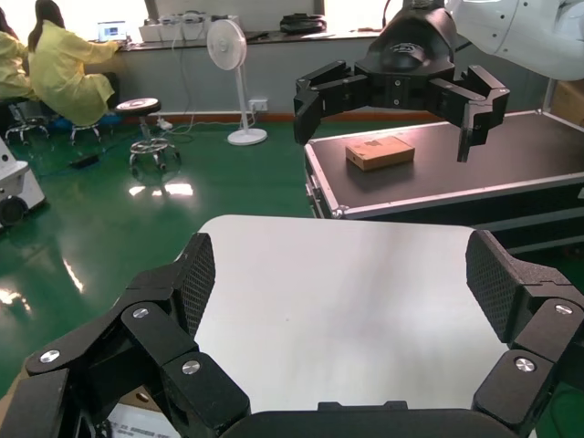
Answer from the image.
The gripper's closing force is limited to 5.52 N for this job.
Quick one: pixel (x=272, y=360) or the black flight case near (x=492, y=172), which is farther out from the camera?
Answer:
the black flight case near (x=492, y=172)
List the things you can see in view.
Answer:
Gripper fingers, a white surface, another robot arm, a small cardboard box, a dark metal-edged case, a white standing fan, stools, a laptop and people in yellow coats.
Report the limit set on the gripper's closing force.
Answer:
5.52 N
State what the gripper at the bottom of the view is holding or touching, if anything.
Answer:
Nothing
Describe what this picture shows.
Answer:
A black gripper is open over a white surface in a green-floored room, with a second robot arm near a dark metal-edged case and people in yellow coats sitting in the background.
